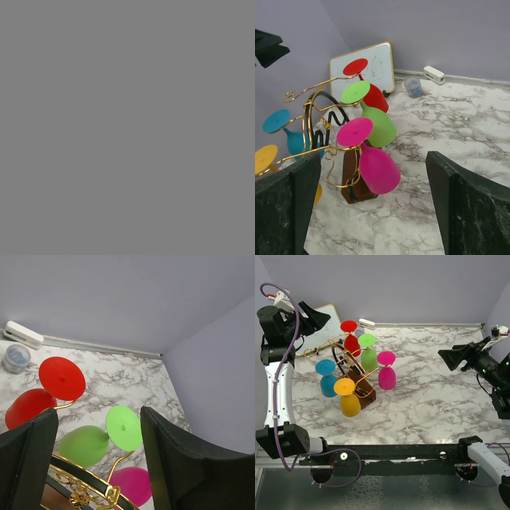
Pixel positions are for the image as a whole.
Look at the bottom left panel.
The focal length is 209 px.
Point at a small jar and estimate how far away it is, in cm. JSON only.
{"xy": [17, 357], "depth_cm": 50.4}
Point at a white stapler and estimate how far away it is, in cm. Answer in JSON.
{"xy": [23, 334], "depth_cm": 57.3}
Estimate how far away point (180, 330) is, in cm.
90.1
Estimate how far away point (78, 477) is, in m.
0.237
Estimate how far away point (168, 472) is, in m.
0.083
